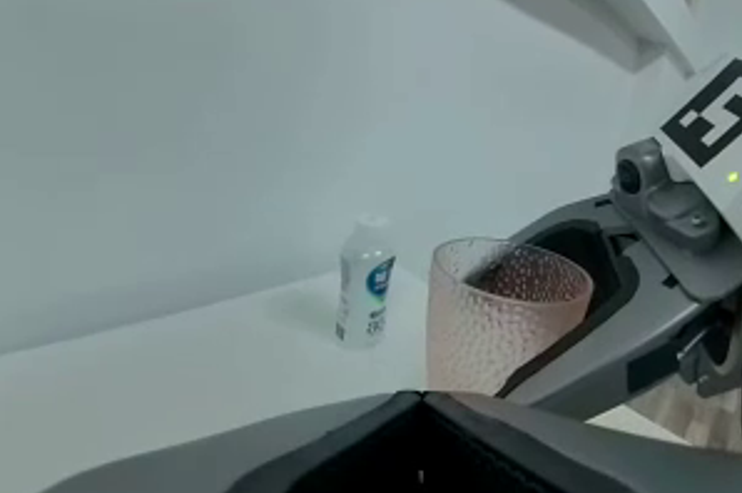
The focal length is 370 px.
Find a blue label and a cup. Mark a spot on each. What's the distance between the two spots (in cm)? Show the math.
Blue label: pixel (364, 282), depth ≈ 43.9 cm
Cup: pixel (504, 309), depth ≈ 14.4 cm
Offset in the image plane ≈ 10.8 cm
Depth offset = 43.9 − 14.4 = 29.5 cm
Distance = √(offset in the image plane² + depth offset²) = √(10.8² + 29.5²) = 31.4 cm
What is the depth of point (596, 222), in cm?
19.3
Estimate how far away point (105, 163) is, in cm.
38.0
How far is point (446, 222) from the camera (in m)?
0.876
